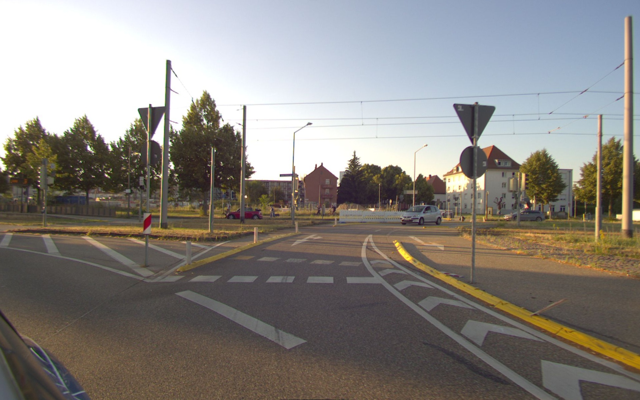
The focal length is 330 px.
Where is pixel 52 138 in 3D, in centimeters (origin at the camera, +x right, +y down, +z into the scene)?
(-3626, -816, 4590)

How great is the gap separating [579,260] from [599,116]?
5.49m

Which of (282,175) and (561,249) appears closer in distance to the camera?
(561,249)

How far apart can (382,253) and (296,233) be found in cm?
848

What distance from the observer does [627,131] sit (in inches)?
509

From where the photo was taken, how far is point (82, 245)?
12085 mm

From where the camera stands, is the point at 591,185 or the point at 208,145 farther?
the point at 591,185

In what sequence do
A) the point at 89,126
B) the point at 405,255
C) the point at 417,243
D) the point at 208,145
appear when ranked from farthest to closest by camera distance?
the point at 89,126 > the point at 208,145 > the point at 417,243 > the point at 405,255

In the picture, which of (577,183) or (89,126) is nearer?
(89,126)

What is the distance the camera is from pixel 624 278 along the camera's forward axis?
20.8 feet

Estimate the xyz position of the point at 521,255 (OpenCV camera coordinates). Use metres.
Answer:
(5.79, 1.54, 9.31)

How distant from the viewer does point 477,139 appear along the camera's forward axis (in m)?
6.04

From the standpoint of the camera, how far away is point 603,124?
1054 centimetres

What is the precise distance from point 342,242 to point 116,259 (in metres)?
7.50

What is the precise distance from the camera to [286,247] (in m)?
11.2

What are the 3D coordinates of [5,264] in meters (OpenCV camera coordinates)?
(-7.74, 1.60, 8.31)

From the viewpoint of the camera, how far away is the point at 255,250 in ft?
34.0

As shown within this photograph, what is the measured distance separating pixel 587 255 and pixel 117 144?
47762 mm

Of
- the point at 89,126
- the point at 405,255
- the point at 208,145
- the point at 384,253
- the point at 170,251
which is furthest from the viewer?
the point at 89,126

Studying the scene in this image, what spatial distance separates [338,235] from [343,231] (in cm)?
228

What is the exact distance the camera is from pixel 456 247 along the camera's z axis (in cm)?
1118

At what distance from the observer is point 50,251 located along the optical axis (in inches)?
415

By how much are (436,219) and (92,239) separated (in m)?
22.0
